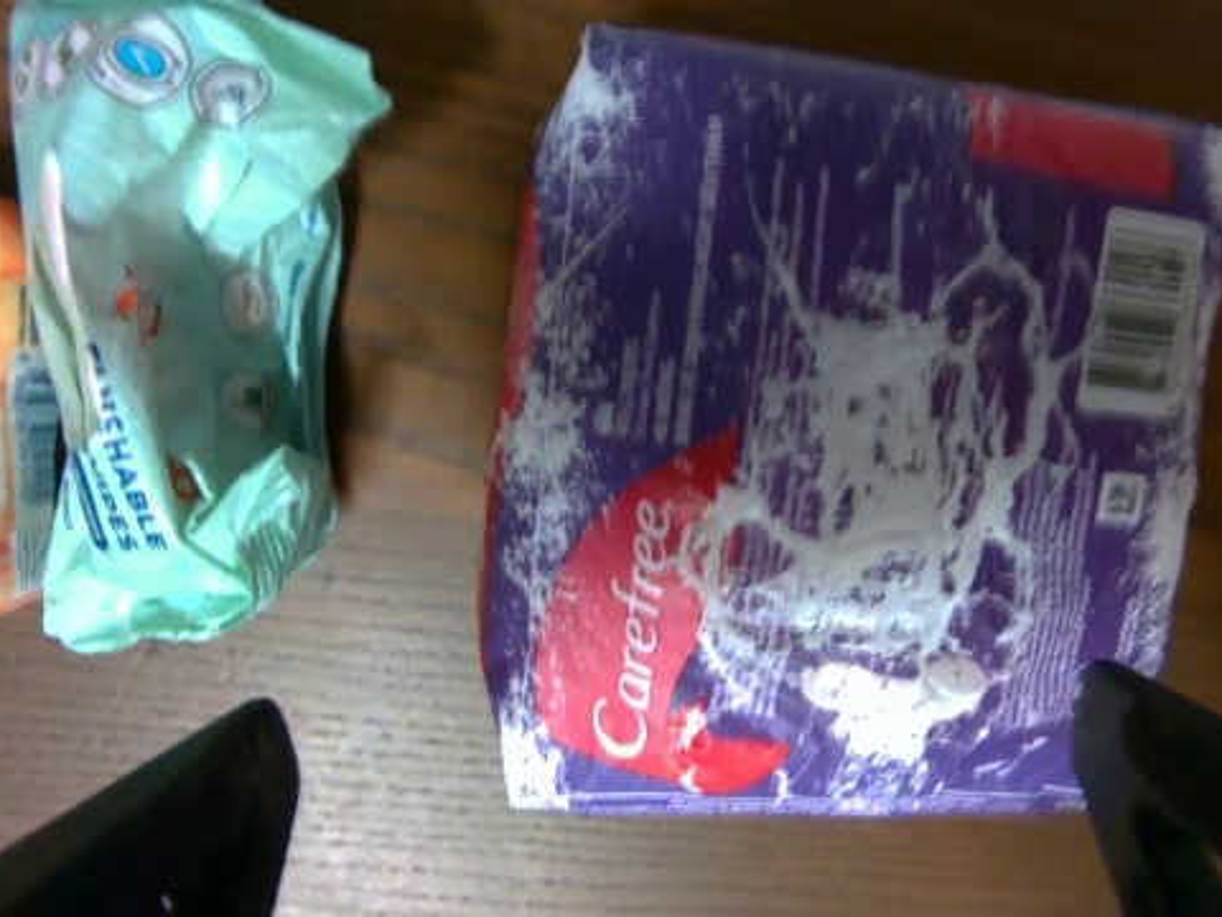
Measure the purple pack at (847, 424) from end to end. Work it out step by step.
Real size ≈ 12.1 cm
Endpoints: (785, 813), (904, 71)
Apparent size = √((904 − 785)² + (813 − 71)²) = 751 px
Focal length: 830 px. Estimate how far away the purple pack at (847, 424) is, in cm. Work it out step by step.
Depth = focal length × real size / apparent size = 830 × 12.1 / 751 = 13.4 cm
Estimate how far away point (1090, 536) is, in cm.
13.7
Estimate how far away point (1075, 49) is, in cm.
18.5
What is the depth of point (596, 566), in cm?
12.5
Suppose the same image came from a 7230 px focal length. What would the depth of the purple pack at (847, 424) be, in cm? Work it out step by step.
Depth = focal length × real size / apparent size = 7230 × 12.1 / 751 = 116.5 cm
